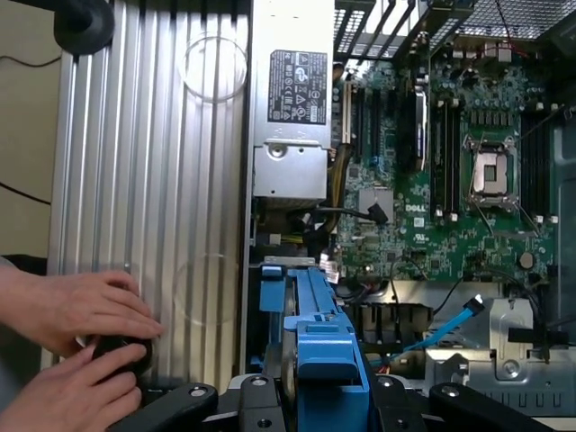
Does the gap between the lens and pixel (301, 351) exceed 0.2 m? Write 1 for yes and 0 for no.
0
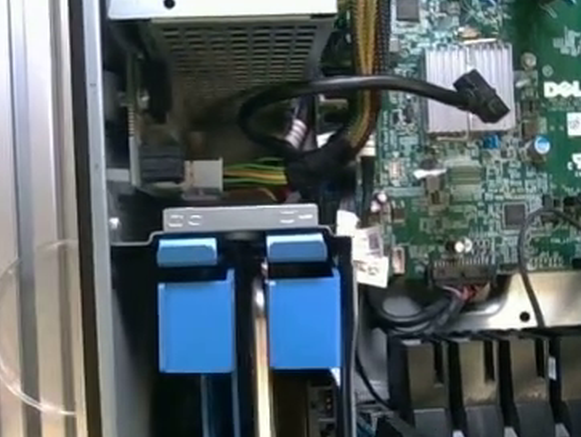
Does the gap between the lens and pixel (270, 432) exceed 0.4 m? Write 1 for yes and 0 for no.
0
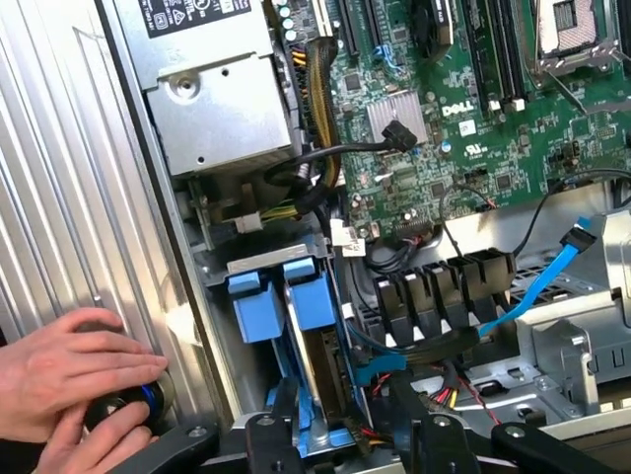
Does the gap between the lens and pixel (77, 174) exceed 0.21 m? Write 1 for yes and 0 for no.
1
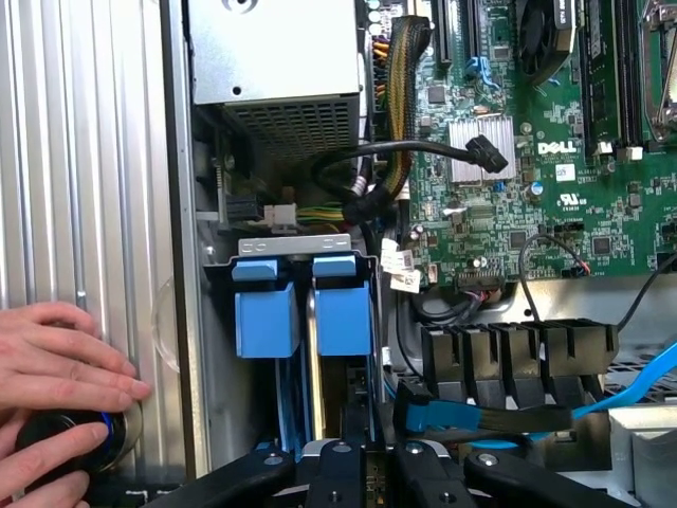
Does the gap between the lens and pixel (214, 343) exceed 0.3 m? Write 1 for yes and 0 for no.
0
